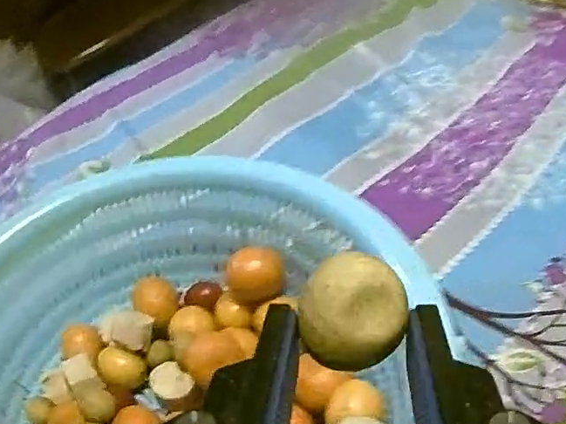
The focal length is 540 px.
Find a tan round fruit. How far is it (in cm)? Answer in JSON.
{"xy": [355, 312], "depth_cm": 11.2}
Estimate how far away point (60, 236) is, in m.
0.367
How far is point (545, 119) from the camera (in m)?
0.529
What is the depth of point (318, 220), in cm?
35.3
